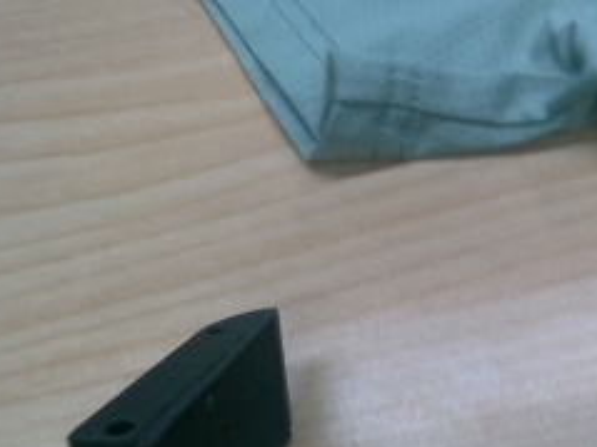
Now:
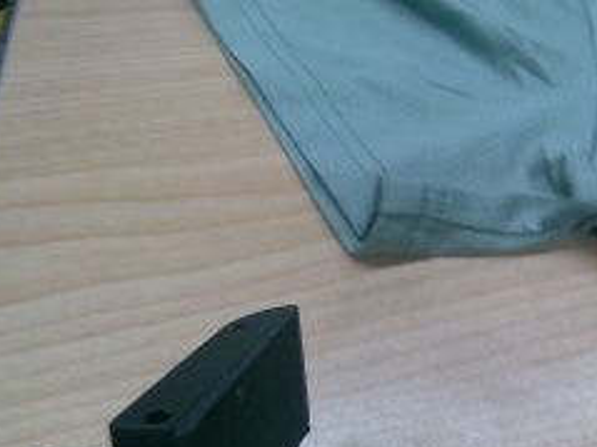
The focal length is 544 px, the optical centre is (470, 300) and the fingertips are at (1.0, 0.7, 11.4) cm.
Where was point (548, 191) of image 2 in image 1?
[555, 70]
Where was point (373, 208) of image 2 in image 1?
[326, 96]
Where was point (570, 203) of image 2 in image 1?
[583, 77]
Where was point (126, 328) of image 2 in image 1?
[36, 265]
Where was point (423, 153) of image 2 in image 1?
[396, 35]
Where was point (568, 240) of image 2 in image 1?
[583, 130]
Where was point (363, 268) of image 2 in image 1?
[324, 179]
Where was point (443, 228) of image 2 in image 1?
[419, 120]
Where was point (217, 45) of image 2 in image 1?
out of view
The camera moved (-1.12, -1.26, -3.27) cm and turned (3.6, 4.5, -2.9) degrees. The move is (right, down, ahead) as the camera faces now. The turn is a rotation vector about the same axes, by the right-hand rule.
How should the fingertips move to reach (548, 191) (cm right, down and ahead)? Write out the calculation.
Same point in image 1: (555, 70)
Lens distortion: small
Without the rotation = (555, 70) rotated by (-3.6, -4.5, 2.9) degrees = (520, 115)
Parallax in y = 115 − 191 = -76 px
Pixels from centre = 115 − 300 = -185 px
Depth = (focal length × move down − pixels from centre × move ahead) ÷ parallax = (544 × (-1.26) − (-185) × (-3.27)) ÷ (-76) = (-685.44 − 604.95) ÷ (-76) = -1290.39 ÷ (-76) = 17.0 cm
Right of the camera = (x − centre x) × depth ÷ focal length = (548 − 470) × 17.0 ÷ 544 = 2.4 cm
Down from the camera = (y − centre y) × depth ÷ focal length = (191 − 300) × 17.0 ÷ 544 = -3.4 cm
From the fingertips = (right, down, depth) − fingertips = (2.4, -3.4, 17.0) − (1.0, 0.7, 11.4) = (1.4, -4.1, 5.6) cm
Between the fingers? no
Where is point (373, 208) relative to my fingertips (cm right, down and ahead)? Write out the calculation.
Same point in image 1: (326, 96)
Lens distortion: small
Without the rotation = (326, 96) rotated by (-3.6, -4.5, 2.9) degrees = (293, 122)
Parallax in y = 122 − 208 = -86 px
Pixels from centre = 122 − 300 = -178 px
Depth = (focal length × move down − pixels from centre × move ahead) ÷ parallax = (544 × (-1.26) − (-178) × (-3.27)) ÷ (-86) = (-685.44 − 582.06) ÷ (-86) = -1267.5 ÷ (-86) = 14.7 cm
Right of the camera = (x − centre x) × depth ÷ focal length = (373 − 470) × 14.7 ÷ 544 = -2.6 cm
Down from the camera = (y − centre y) × depth ÷ focal length = (208 − 300) × 14.7 ÷ 544 = -2.5 cm
From the fingertips = (right, down, depth) − fingertips = (-2.6, -2.5, 14.7) − (1.0, 0.7, 11.4) = (-3.6, -3.2, 3.3) cm
Between the fingers? no
